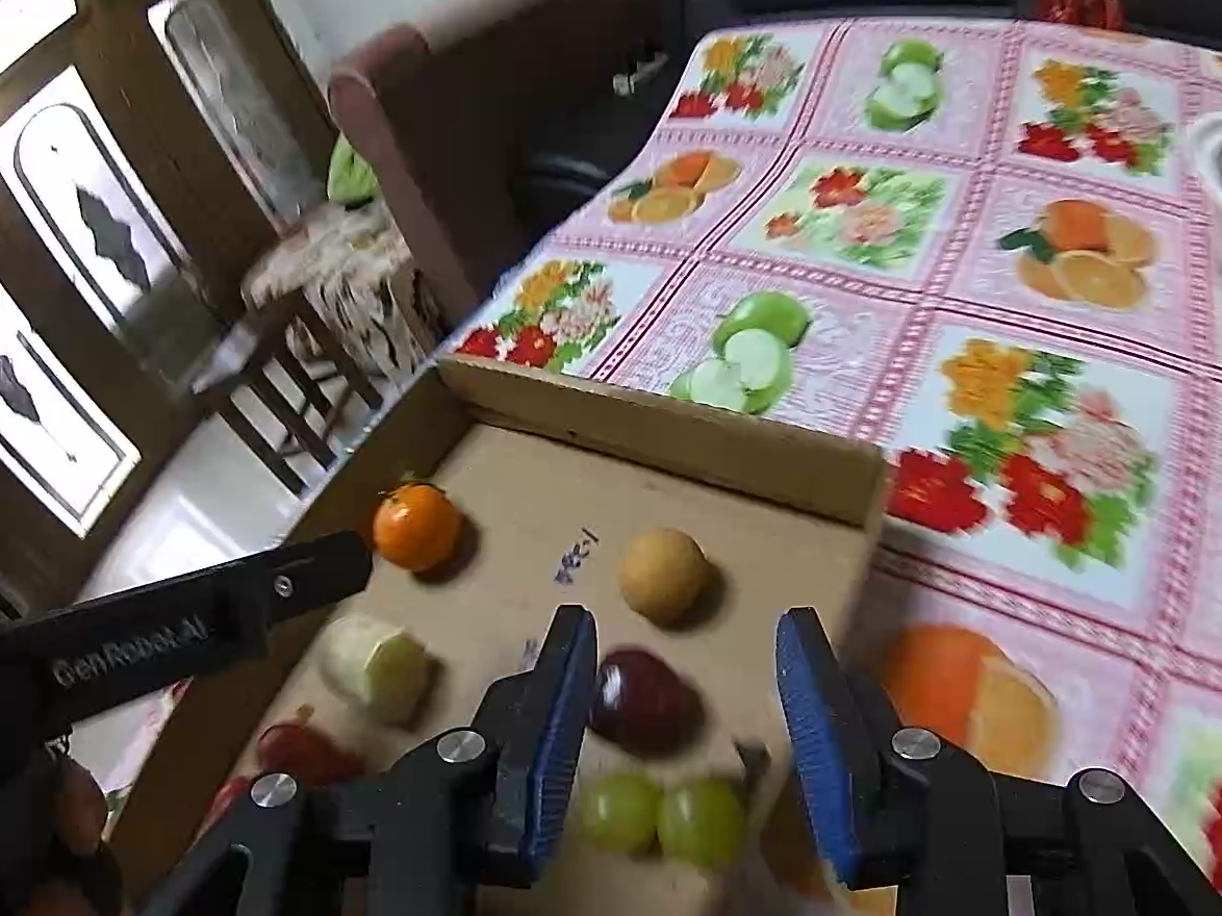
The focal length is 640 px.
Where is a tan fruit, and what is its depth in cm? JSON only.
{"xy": [664, 574], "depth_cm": 18.6}
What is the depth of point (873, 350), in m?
0.250
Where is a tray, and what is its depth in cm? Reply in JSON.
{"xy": [664, 417], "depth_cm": 20.9}
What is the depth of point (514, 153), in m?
1.242
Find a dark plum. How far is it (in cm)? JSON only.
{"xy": [644, 698], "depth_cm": 16.3}
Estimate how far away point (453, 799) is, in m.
0.066
